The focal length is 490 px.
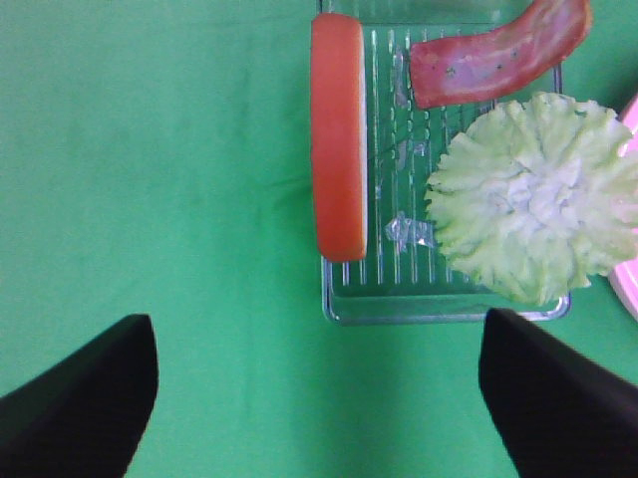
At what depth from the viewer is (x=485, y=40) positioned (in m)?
0.314

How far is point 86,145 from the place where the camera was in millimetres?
300

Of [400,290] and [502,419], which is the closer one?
[502,419]

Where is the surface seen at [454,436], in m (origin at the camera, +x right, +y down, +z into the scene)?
(0.086, 0.138, 0.312)

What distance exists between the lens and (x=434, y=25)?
31.5cm

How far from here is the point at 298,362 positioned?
30.6 centimetres

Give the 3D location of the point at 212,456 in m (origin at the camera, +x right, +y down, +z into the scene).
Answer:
(-0.063, 0.146, 0.302)

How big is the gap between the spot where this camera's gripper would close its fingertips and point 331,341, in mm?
193

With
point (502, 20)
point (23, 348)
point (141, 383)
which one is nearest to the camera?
point (141, 383)

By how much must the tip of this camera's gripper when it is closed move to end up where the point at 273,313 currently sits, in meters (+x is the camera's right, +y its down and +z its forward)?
(-0.027, 0.028, 0.185)

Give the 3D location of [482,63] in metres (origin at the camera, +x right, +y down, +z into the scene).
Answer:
(0.105, -0.098, 0.313)

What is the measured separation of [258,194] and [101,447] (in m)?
0.221

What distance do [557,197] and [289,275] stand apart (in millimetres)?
159

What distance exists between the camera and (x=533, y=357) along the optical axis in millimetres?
96

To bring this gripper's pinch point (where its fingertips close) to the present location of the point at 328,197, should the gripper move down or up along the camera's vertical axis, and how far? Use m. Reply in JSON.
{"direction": "up", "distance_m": 0.039}

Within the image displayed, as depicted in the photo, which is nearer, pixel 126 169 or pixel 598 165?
pixel 598 165

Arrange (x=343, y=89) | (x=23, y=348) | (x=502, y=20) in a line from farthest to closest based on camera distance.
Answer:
(x=502, y=20), (x=23, y=348), (x=343, y=89)

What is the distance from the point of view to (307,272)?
0.308 metres

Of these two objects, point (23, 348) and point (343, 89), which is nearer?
point (343, 89)

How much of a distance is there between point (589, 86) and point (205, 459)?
13.30 inches

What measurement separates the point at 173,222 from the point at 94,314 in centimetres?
7.2

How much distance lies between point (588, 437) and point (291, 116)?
25.7 centimetres

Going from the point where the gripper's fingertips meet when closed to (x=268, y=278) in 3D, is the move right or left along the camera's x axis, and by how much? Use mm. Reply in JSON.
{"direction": "left", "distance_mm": 30}

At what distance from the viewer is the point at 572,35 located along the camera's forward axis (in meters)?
0.256

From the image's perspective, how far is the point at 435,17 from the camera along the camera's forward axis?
31.4 centimetres

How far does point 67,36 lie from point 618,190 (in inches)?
12.68

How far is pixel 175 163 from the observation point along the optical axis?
0.304 metres
